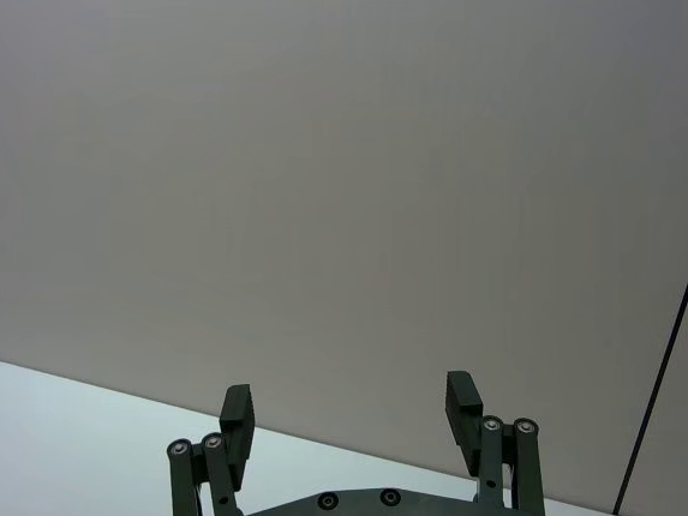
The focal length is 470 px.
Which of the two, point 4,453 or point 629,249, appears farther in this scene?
point 4,453

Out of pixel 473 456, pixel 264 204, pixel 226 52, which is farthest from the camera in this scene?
pixel 264 204

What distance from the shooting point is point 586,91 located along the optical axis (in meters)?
0.325

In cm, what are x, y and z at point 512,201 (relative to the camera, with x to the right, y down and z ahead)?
(13.0, -4.4, 36.7)

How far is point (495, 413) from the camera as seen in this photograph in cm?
44.1

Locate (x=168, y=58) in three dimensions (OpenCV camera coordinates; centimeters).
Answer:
(-15.1, -17.2, 40.1)

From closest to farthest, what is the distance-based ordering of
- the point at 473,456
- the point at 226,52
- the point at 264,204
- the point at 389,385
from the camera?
the point at 473,456
the point at 226,52
the point at 264,204
the point at 389,385

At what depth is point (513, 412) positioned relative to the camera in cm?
43.5

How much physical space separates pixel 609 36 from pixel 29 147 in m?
0.517

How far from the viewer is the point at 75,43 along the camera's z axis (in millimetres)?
413

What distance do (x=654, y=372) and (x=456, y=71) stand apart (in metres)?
0.288

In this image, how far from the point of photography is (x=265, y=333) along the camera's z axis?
482mm

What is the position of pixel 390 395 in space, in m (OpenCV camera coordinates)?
(0.046, 0.136, 0.468)

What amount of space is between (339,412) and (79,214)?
1.109 feet

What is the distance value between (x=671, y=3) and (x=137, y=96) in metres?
0.411

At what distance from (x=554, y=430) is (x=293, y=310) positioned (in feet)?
0.867

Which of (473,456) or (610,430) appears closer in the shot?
(473,456)

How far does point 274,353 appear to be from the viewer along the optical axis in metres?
0.488

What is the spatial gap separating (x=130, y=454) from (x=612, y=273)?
1.520 feet

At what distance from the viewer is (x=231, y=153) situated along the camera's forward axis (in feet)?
1.376

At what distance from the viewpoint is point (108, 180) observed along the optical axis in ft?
1.506

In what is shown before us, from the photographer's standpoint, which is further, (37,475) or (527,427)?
(37,475)

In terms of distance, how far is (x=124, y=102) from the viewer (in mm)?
424
